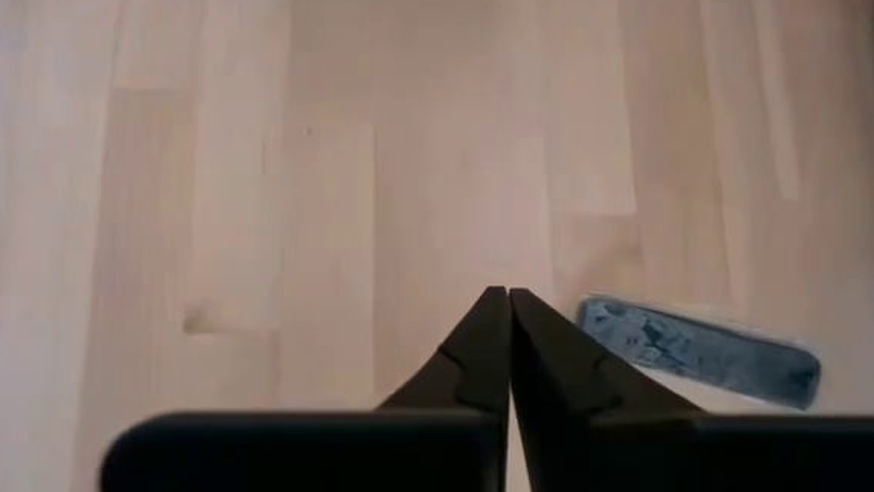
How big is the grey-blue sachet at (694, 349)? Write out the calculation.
Actual size: about 12.8 cm
Opposite edges: (577, 318), (818, 383)
Apparent size = sqrt((818 - 577)^2 + (383 - 318)^2) = 250 px
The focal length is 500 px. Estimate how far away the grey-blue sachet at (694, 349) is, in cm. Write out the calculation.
Distance from the camera = focal length * actual size / apparent size = 500 * 12.8 / 250 = 25.6 cm
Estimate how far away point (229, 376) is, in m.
0.243
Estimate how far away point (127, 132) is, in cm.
26.0
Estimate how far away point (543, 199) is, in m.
0.264
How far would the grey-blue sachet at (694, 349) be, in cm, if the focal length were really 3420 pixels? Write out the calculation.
Distance from the camera = focal length * actual size / apparent size = 3420 * 12.8 / 250 = 175.1 cm
